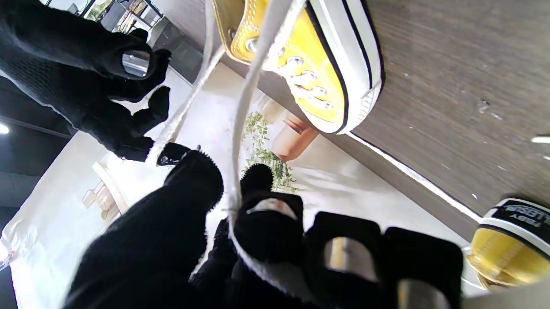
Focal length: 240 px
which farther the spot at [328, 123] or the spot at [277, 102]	spot at [277, 102]
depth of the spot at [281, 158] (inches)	22
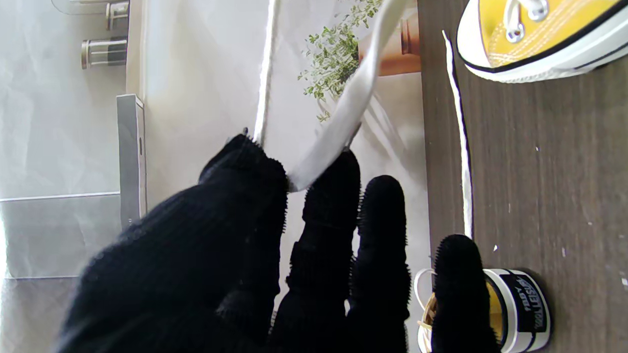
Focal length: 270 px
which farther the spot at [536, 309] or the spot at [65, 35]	spot at [65, 35]
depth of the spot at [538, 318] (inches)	7
